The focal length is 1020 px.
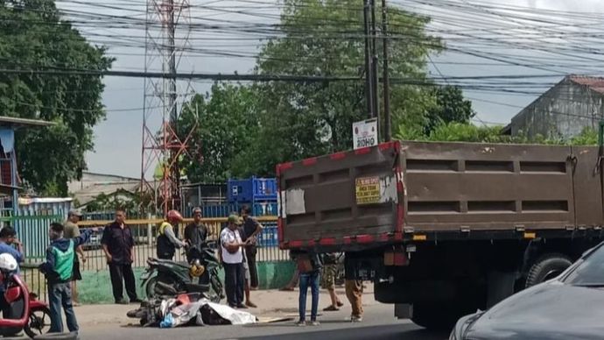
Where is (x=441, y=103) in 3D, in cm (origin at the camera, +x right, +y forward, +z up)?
(953, 6956, 451)

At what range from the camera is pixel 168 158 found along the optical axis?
173 ft

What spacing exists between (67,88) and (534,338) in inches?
1980

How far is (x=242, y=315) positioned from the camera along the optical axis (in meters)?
15.9

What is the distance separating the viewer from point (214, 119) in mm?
76688

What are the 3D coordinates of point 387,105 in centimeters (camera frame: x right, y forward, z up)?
(244, 2914, 184)

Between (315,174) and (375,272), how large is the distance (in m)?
1.49

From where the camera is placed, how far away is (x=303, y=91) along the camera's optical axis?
4916cm

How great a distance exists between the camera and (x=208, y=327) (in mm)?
15352

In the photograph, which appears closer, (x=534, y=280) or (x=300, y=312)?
(x=534, y=280)

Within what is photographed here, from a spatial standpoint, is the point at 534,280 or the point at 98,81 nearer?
the point at 534,280

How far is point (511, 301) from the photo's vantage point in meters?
6.14

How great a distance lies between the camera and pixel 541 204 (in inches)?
490

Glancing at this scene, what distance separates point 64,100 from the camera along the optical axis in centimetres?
5347

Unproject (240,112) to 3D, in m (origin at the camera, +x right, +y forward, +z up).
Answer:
(-4.67, 77.19, 4.34)

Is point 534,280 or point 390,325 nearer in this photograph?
point 534,280

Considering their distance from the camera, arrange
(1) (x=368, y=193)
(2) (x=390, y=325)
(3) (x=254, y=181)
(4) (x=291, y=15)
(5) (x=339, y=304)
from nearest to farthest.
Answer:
(1) (x=368, y=193)
(2) (x=390, y=325)
(5) (x=339, y=304)
(3) (x=254, y=181)
(4) (x=291, y=15)

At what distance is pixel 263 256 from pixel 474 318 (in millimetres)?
14986

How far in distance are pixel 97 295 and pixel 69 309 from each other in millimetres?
5770

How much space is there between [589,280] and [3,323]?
8.84m

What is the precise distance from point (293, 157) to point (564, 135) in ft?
44.4

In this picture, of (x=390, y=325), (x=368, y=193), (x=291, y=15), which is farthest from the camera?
(x=291, y=15)

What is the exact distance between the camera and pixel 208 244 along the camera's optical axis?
1883cm
